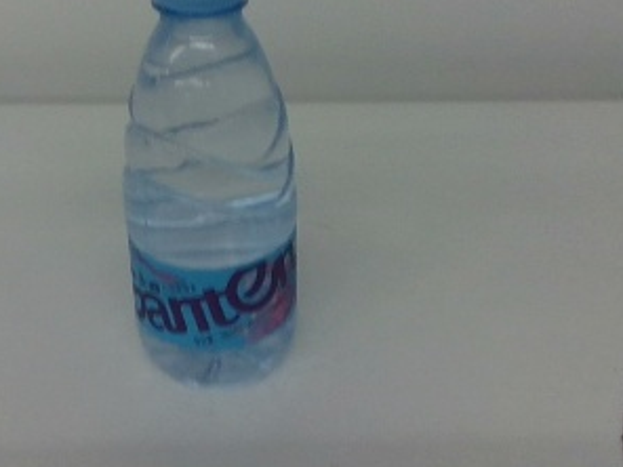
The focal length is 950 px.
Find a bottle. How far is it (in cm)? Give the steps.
Location: (207, 181)
Edge pixels: (127, 165), (293, 165)
Apparent size = 293 - 127 = 166 px
Real size ≈ 5.8 cm
Depth = focal length · real size / apparent size = 950 · 5.8 / 166 = 33.2 cm
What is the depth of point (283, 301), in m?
0.353
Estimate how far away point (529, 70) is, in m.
0.619
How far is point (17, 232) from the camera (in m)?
0.467
